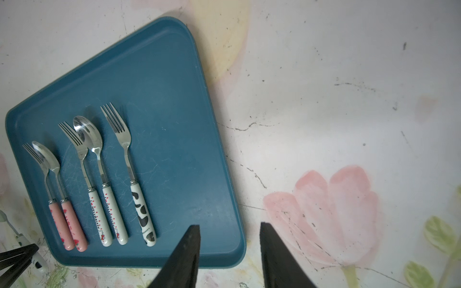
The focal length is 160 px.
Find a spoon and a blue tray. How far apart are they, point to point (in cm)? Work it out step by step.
Spoon: pixel (87, 131), depth: about 21.5 cm
Blue tray: pixel (146, 75), depth: about 19.5 cm
Gap across the image: about 10.9 cm
Depth gap = 21.5 - 19.5 = 2.0 cm
Straight-line distance = sqrt(gap across the image^2 + depth gap^2) = sqrt(10.9^2 + 2.0^2) = 11.1 cm
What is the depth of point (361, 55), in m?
0.135
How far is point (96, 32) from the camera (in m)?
0.211
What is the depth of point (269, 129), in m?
0.166
